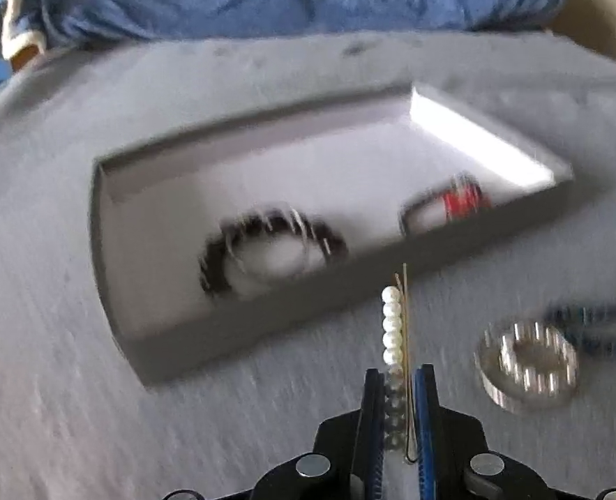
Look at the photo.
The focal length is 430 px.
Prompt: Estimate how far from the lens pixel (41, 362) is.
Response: Roughly 0.196 meters.

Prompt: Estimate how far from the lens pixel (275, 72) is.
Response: Roughly 0.545 meters.

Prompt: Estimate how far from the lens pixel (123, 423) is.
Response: Roughly 0.168 meters.

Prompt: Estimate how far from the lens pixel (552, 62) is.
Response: Roughly 0.660 meters.

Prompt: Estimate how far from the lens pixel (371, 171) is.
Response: Roughly 0.315 meters.

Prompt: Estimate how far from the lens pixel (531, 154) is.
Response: Roughly 0.282 meters.

